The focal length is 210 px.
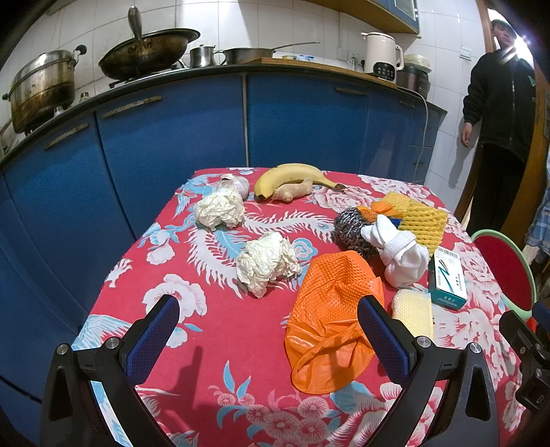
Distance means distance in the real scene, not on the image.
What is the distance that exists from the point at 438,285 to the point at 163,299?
24.9 cm

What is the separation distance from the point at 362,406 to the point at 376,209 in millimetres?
247

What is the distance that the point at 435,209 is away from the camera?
0.648 feet

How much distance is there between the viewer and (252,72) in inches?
16.42

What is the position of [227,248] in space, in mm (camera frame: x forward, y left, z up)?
(255, 52, -15)

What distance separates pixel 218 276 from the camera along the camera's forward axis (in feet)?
0.722

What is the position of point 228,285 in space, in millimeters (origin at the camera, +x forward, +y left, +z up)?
(211, 43, -51)

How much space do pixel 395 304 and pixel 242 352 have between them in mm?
142

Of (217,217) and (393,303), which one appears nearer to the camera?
(393,303)

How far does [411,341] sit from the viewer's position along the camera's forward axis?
0.065 m

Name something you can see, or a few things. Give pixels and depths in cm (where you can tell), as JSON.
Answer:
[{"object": "garlic bulb", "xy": [235, 184]}, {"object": "table", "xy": [213, 347], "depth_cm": 15.8}, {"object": "steel scourer", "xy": [352, 229], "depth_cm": 22.9}]

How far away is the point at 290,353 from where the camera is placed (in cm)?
15.1

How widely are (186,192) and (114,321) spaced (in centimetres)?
26.9

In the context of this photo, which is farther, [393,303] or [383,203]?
[383,203]

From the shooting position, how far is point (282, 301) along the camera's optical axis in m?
0.197

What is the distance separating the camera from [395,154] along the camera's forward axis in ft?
2.710

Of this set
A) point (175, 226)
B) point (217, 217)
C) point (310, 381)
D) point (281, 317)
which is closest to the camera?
point (310, 381)

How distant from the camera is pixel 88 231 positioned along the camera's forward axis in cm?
43.0
